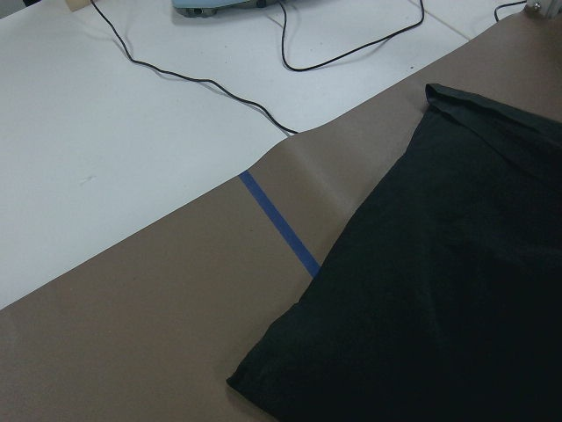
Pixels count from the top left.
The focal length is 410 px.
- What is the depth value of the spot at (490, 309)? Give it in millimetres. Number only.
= 293
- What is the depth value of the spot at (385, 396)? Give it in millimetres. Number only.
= 270
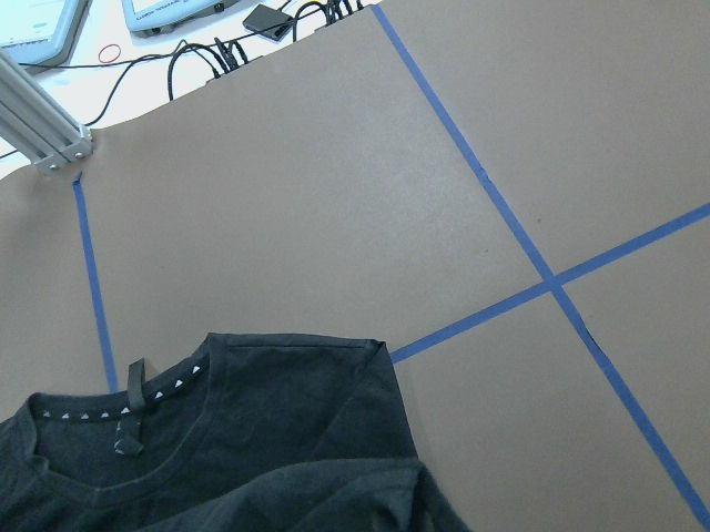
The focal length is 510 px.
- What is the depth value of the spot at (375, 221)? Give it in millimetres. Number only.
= 492
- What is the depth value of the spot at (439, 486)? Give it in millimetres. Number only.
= 387
